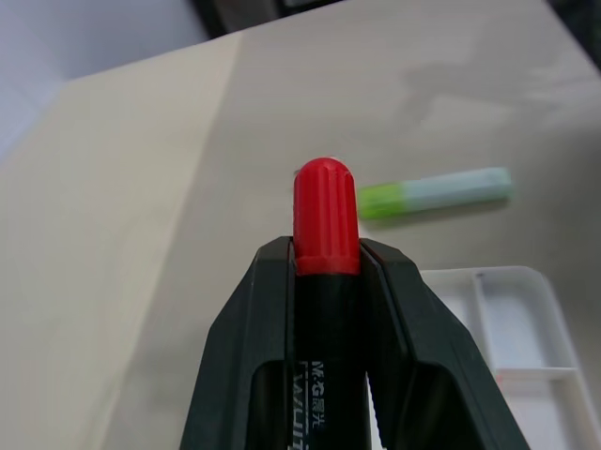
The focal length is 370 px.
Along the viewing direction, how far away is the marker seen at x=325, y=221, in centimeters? 9.2 centimeters
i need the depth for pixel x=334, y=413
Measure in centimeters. 7.4 centimeters
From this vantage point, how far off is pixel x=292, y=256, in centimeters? 8.8 centimeters
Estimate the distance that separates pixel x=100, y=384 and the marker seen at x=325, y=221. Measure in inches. 10.3 inches
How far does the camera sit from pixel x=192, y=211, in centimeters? 36.5 centimeters
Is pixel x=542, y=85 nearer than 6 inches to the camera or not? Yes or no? No
